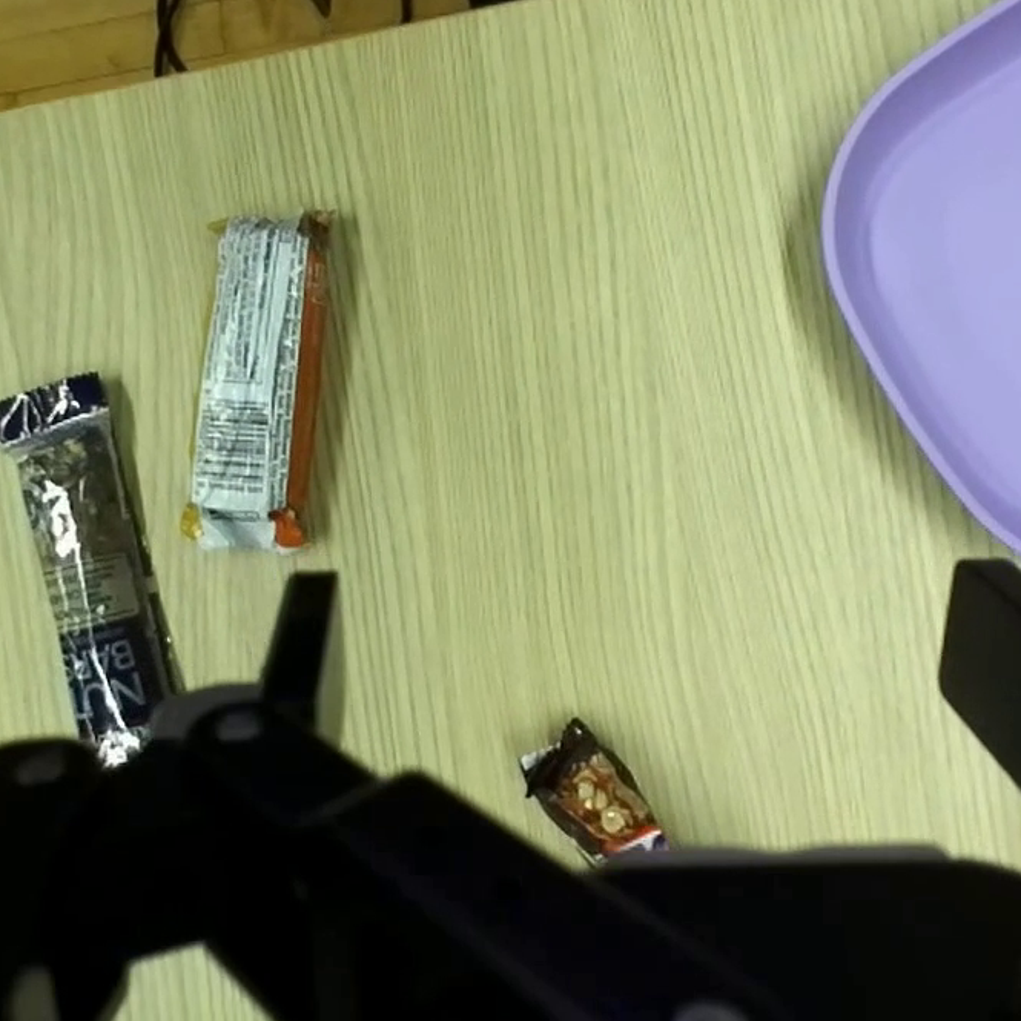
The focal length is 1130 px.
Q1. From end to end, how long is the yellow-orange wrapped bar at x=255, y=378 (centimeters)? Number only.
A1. 11.7

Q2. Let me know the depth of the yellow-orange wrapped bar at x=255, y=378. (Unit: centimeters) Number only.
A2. 39.0

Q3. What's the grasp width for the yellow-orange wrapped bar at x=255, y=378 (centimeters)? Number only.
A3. 4.2

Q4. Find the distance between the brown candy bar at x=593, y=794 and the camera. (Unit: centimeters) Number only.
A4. 38.1

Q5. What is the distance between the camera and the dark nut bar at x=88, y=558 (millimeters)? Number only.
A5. 407

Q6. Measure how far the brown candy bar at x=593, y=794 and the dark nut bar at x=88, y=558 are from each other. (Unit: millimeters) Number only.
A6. 197

